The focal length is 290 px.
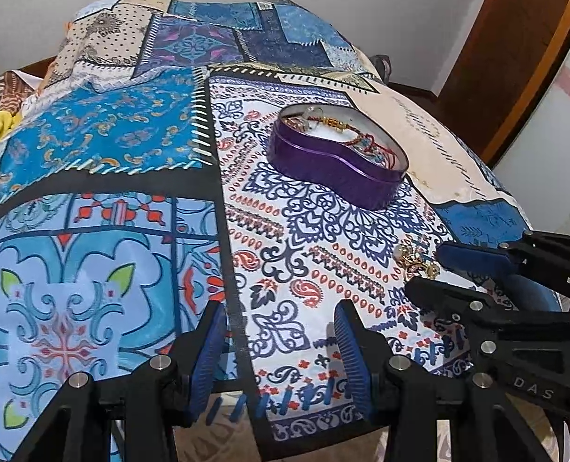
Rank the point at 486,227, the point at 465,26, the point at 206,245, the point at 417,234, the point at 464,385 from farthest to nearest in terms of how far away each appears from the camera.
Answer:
the point at 465,26 → the point at 486,227 → the point at 417,234 → the point at 206,245 → the point at 464,385

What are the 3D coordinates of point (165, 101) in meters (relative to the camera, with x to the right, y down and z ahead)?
(-0.126, -0.137, 0.264)

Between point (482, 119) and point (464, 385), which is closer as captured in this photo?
point (464, 385)

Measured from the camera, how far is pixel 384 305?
15.1cm

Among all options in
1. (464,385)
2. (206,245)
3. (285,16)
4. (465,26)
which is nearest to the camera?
(464,385)

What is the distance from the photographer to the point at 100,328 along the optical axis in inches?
4.55

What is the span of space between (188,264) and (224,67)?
0.859 feet

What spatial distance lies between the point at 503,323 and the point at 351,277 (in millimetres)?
88

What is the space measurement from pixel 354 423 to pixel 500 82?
6.894 ft

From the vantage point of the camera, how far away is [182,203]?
17.5 cm

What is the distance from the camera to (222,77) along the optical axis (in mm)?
276

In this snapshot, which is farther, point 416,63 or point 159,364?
point 416,63

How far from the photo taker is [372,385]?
7.0 centimetres

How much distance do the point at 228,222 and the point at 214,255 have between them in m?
0.027

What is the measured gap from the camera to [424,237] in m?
0.190

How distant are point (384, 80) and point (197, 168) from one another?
1.619 meters

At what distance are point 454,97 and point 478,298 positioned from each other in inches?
88.12

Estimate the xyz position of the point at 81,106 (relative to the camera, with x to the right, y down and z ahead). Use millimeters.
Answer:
(-203, -126, 216)

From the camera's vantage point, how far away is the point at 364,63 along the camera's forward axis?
2.166 feet

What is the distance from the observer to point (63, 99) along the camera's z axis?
25.7 cm

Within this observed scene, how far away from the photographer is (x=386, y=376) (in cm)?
7.3

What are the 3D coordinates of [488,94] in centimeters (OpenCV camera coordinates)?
(136.6, -92.2, 140.8)

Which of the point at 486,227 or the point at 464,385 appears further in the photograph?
the point at 486,227
